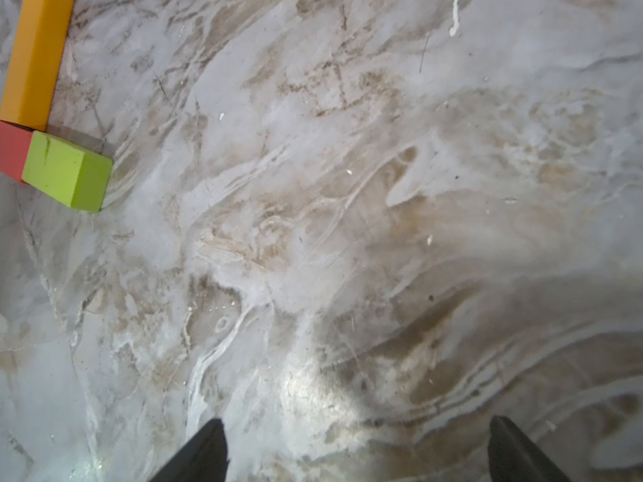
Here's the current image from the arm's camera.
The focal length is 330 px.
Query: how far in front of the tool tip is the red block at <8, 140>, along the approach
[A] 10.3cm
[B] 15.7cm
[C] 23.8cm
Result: B
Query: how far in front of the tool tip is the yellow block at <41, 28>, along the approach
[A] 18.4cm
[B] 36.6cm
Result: A
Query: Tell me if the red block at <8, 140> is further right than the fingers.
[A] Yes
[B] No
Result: B
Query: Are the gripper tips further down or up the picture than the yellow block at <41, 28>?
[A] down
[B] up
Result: A
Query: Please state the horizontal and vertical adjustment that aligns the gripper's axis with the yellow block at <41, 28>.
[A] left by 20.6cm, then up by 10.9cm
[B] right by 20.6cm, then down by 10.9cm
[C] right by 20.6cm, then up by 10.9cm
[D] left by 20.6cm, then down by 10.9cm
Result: A
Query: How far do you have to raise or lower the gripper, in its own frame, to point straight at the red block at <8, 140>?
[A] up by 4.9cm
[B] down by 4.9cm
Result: A
